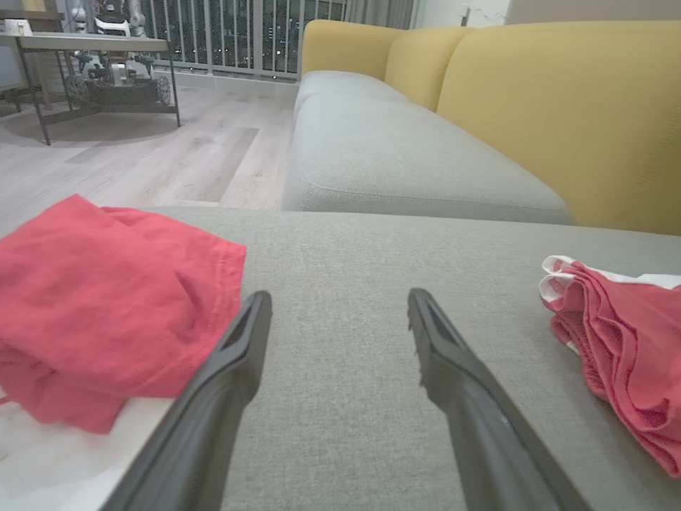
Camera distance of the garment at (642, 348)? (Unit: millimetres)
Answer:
197 millimetres from the camera.
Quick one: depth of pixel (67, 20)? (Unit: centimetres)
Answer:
I'd estimate 200.4 centimetres.
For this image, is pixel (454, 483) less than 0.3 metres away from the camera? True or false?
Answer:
True.
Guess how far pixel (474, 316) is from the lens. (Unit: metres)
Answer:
Close to 0.277 metres.
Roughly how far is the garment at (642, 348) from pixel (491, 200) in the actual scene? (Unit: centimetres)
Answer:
~46.7 centimetres
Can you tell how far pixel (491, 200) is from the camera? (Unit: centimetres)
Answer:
Somewhere near 62.8 centimetres.
